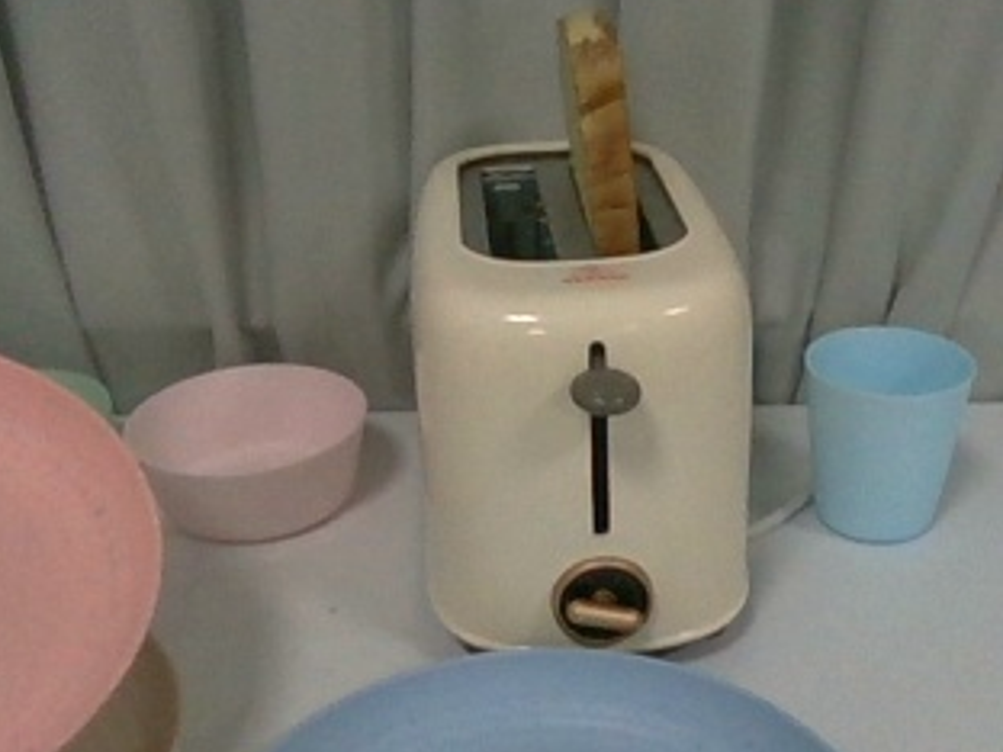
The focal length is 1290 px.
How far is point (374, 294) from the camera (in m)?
0.67
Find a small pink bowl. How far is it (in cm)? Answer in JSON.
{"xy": [249, 483], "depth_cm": 59.0}
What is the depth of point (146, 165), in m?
0.64
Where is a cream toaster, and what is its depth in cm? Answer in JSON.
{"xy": [586, 380], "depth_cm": 44.4}
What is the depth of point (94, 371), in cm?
70.7
